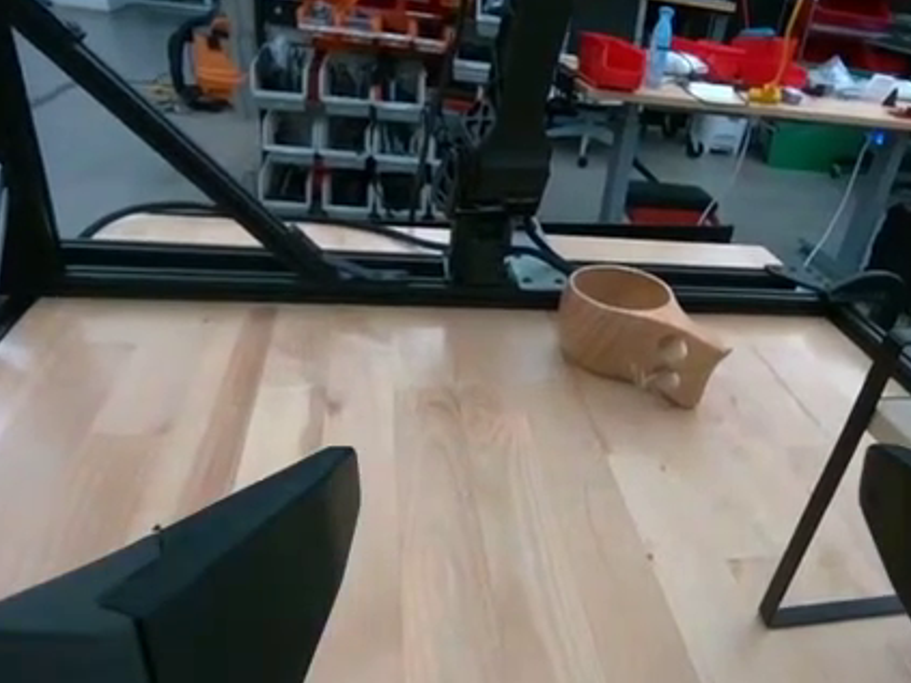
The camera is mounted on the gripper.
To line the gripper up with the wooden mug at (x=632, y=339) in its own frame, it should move 5.8 cm right and 12.1 cm down.
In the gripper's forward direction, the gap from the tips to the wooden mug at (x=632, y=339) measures 40.7 cm.
